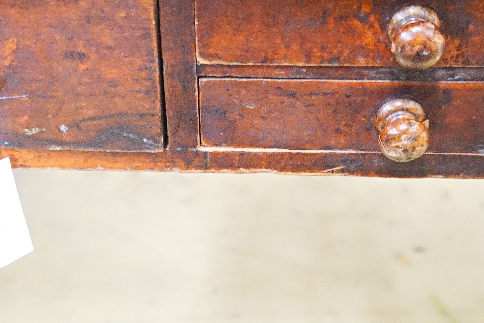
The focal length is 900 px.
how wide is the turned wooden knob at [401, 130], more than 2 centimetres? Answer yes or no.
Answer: yes
